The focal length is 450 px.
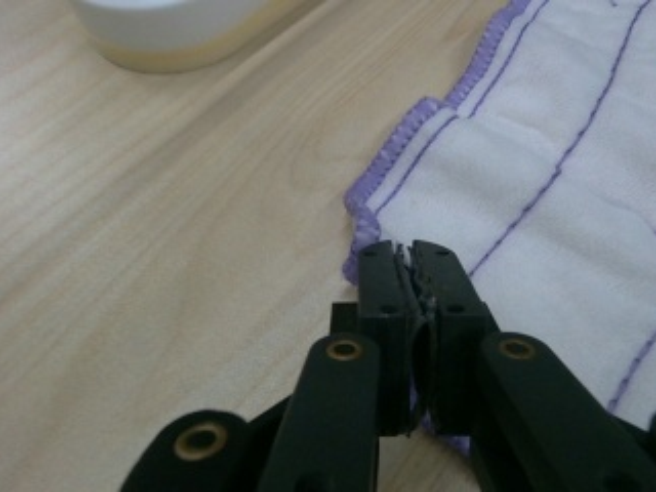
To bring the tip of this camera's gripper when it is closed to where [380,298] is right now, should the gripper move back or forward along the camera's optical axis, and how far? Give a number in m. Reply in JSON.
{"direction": "back", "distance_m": 0.031}

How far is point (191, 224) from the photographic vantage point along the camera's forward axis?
0.434ft

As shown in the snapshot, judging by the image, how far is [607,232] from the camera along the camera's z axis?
12.3 cm

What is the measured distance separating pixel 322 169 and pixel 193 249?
1.76 inches

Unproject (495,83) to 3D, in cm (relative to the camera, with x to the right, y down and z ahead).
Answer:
(5.9, -5.7, 15.1)

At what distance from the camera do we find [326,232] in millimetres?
128

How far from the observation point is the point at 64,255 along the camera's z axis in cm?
13.0

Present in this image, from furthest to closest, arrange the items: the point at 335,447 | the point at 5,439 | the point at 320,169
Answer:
1. the point at 320,169
2. the point at 5,439
3. the point at 335,447

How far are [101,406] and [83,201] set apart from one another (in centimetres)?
6.1

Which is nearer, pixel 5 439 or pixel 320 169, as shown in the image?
pixel 5 439

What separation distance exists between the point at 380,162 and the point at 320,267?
39 millimetres

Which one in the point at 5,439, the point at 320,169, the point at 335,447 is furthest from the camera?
the point at 320,169

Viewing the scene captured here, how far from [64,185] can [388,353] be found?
116mm

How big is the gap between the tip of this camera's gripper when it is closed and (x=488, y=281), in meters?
0.026

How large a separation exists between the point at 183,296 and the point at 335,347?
0.210 feet

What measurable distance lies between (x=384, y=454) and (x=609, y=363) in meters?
0.062

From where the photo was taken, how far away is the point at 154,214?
0.134 meters

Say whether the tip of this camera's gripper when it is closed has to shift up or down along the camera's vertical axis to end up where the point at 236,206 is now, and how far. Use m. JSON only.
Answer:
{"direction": "up", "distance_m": 0.019}

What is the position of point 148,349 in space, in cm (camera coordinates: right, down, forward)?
(-4.5, 2.6, 11.6)

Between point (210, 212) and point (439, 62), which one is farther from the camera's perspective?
point (439, 62)

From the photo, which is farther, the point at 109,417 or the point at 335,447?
the point at 109,417

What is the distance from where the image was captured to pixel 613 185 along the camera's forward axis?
0.425 feet

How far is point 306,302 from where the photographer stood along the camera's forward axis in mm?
119

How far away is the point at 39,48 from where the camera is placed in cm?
16.9

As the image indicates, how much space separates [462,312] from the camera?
2.94 inches

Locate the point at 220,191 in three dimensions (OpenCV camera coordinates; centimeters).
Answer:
(-3.2, -1.6, 13.7)

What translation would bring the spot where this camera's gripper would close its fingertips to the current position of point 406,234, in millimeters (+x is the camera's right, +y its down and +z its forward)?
(1, -10, 1)
